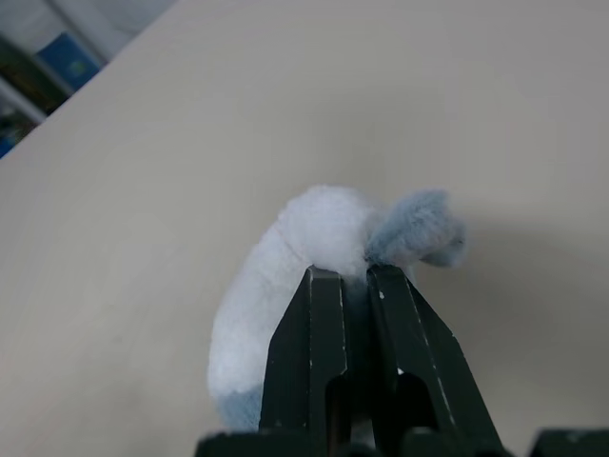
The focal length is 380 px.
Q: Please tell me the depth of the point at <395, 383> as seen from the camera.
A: About 6.1cm.
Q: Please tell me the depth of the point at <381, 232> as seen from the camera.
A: About 8.8cm.
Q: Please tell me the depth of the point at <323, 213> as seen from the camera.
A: About 10.1cm.
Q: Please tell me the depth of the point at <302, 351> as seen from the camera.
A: About 6.5cm.
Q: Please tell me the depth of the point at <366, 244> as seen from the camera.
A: About 8.9cm.
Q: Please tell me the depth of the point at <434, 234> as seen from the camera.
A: About 8.2cm.
